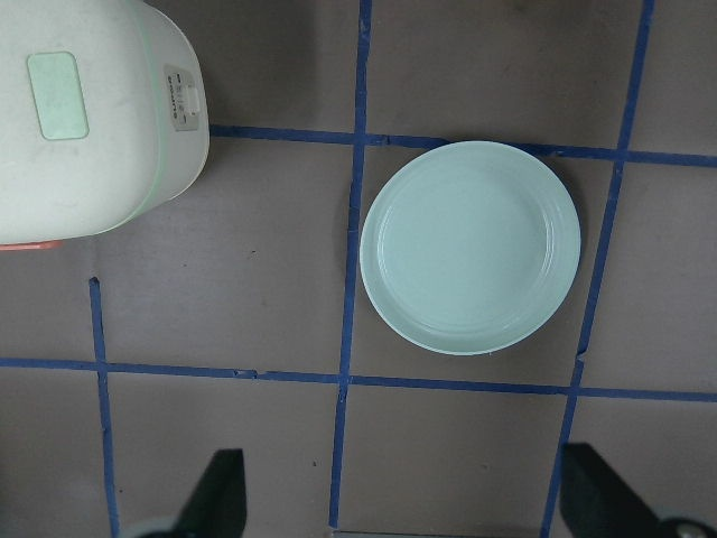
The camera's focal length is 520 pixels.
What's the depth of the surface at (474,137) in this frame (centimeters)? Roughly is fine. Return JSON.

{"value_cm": 47}

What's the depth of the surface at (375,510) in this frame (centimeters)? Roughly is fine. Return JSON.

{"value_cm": 58}

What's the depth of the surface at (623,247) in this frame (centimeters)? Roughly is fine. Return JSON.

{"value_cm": 50}

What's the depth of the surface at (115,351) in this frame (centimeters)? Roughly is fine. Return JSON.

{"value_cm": 52}

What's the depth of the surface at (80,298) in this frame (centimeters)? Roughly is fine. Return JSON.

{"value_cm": 51}

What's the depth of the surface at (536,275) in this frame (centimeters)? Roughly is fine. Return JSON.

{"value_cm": 50}

